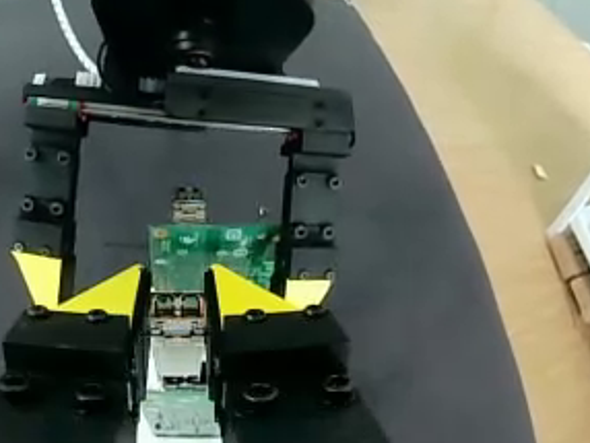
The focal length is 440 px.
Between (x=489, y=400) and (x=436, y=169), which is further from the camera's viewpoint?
(x=436, y=169)

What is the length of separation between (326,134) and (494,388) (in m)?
0.28

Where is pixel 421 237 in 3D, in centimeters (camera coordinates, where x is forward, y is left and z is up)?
(39.6, -11.8, -2.0)

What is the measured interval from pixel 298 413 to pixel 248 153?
1.196ft

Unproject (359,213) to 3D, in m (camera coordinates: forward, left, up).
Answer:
(0.402, -0.060, 0.006)

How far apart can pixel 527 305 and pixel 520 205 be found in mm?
433

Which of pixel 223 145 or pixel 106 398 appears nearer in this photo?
pixel 106 398

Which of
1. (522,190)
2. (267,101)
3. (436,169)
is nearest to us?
(267,101)

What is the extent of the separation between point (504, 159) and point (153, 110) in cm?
179.0

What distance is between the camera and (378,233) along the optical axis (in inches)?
15.37

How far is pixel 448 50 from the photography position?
213.7 centimetres

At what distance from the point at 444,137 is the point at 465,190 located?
0.907 feet

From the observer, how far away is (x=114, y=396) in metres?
0.07

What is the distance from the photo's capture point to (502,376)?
1.053ft

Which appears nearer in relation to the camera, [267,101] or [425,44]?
[267,101]

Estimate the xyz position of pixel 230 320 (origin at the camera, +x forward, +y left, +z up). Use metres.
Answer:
(0.094, 0.013, -0.022)

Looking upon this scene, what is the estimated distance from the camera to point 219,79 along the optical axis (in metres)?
0.14

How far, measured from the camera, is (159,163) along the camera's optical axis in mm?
393

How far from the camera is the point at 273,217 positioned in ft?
1.25

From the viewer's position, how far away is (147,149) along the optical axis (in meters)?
0.40

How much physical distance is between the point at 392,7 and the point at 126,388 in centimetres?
268.3

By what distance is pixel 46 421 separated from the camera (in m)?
0.06

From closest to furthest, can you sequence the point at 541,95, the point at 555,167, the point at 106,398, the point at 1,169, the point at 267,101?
the point at 106,398 → the point at 267,101 → the point at 1,169 → the point at 555,167 → the point at 541,95
